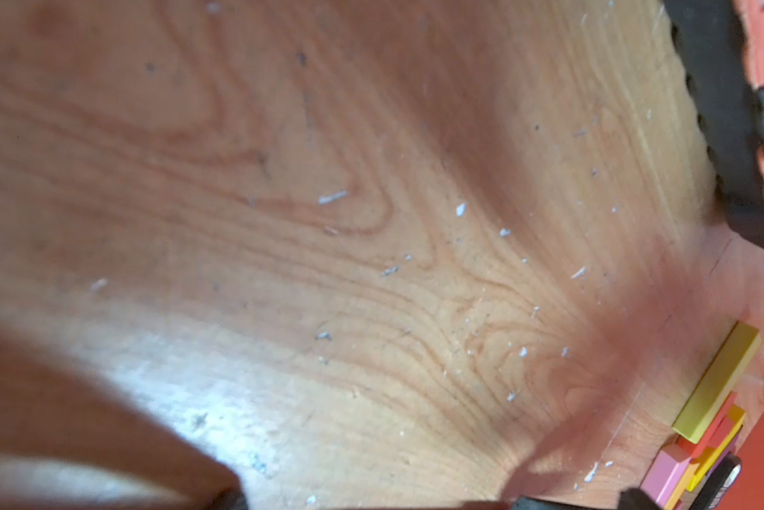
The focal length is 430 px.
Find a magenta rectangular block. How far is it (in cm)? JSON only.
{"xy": [670, 464], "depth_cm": 31.2}
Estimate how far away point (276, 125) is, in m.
0.068
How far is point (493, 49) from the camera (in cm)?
8.7
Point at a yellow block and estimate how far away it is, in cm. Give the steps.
Position in the image: (733, 355)
Opposite edges: (683, 436), (752, 327)
Size in the image = √((752 − 683)² + (436 − 327)²) = 129 px
Actual size ≈ 8.8 cm
Depth = focal length × actual size ÷ size in the image = 430 × 8.8 ÷ 129 = 29.3 cm
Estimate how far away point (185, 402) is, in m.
0.077
